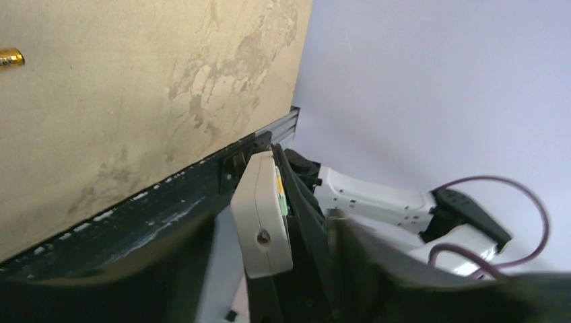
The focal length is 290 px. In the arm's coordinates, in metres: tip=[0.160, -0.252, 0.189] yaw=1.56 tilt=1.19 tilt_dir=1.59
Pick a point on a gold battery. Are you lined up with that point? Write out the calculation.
Gold battery: at (17, 60)
Spot straight below the gripper: (25, 125)
Error right in the picture ≈ 0.016 m, ignoring height (the point only appears left of the landing spot because of the viewpoint)
Error up in the picture ≈ 0.040 m
Picture right, in the arm's axes = (cos(yaw), sin(yaw)) = (cos(1.56), sin(1.56)) = (0.011, 1.000)
Picture up, in the arm's axes = (-sin(yaw), cos(yaw)) = (-1.000, 0.011)
Move = error right × picture right + error up × picture up = 0.016 × (0.011, 1.000) + 0.040 × (-1.000, 0.011) = (-0.040, 0.016) m
Target = tip + move = (0.160, -0.252) + (-0.040, 0.016) = (0.120, -0.236) m
Length of the move = √((-0.040)² + 0.016²) = 0.043 m
Lined up (within 0.02 m)? 0.043 ≥ 0.02, so no
